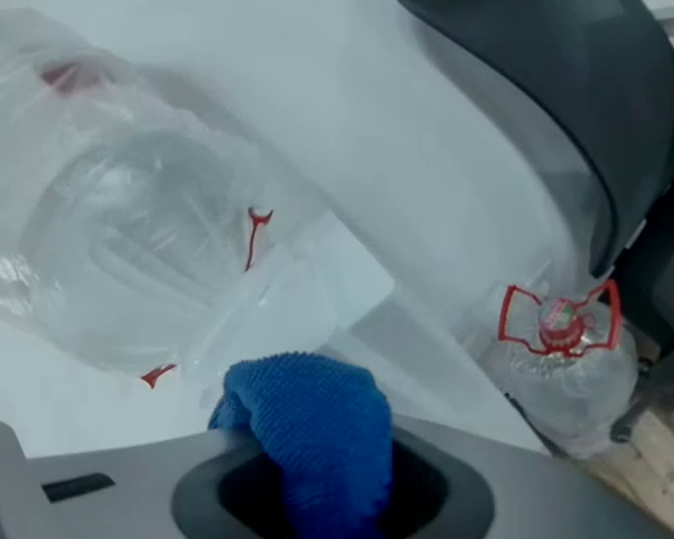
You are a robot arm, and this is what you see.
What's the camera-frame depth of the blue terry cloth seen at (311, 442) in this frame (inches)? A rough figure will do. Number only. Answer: 2
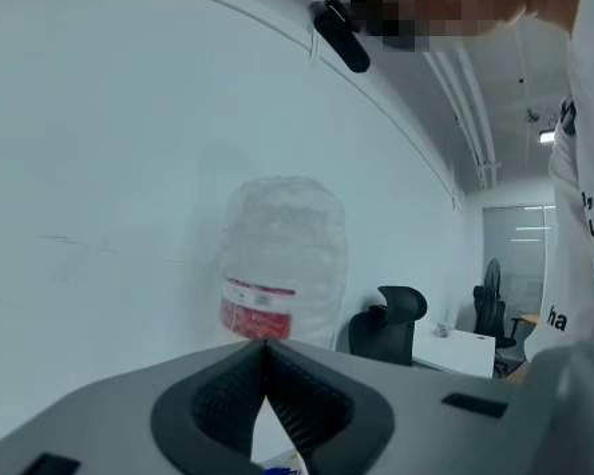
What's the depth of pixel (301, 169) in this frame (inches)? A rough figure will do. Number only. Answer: 26
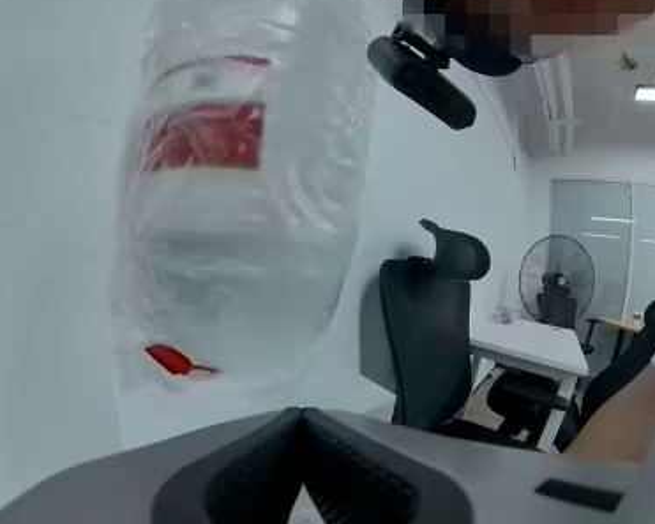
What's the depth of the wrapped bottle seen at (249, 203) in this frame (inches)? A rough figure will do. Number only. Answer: 7
